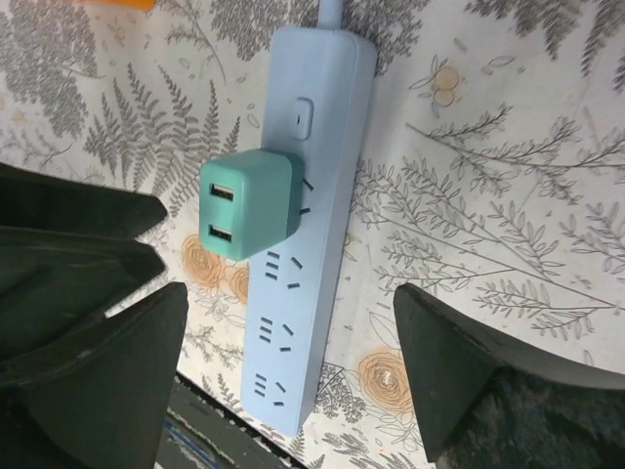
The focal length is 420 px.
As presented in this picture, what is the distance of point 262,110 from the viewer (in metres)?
0.235

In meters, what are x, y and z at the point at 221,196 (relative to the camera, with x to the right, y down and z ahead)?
(-0.037, -0.015, 0.171)

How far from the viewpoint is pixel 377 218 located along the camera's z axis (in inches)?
8.66

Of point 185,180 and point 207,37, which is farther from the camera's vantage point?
point 185,180

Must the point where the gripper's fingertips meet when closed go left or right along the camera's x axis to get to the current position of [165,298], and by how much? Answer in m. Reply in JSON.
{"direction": "left", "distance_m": 0.036}

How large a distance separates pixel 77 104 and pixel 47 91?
0.126ft

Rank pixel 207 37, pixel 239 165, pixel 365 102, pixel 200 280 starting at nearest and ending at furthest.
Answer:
pixel 239 165 < pixel 365 102 < pixel 207 37 < pixel 200 280

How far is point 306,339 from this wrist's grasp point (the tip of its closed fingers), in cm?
8.9

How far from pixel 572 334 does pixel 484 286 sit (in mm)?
41

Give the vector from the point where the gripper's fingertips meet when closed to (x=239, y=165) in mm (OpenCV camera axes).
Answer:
(-21, -47, 17)

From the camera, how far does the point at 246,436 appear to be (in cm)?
32.4

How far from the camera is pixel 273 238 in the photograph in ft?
0.624

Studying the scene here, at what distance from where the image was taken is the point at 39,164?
0.361m

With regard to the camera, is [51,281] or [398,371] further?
[398,371]

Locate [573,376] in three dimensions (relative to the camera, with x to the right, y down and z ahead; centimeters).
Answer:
(4.1, 2.3, 6.8)

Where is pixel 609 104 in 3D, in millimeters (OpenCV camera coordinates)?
(111, -49, 162)

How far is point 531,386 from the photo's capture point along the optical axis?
0.216 ft

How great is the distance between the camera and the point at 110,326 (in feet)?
0.318

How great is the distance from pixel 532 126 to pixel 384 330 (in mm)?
126

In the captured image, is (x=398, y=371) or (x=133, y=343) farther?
(x=398, y=371)

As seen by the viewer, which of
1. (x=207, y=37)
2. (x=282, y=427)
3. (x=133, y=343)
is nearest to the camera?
(x=133, y=343)

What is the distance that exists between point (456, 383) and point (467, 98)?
0.132 m

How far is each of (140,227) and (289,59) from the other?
10.3 cm

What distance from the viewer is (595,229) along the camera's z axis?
0.574ft

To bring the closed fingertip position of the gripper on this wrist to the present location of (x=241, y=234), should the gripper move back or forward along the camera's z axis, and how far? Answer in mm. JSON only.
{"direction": "forward", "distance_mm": 21}

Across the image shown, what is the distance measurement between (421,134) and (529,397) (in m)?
0.150

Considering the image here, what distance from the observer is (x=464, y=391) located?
91 millimetres
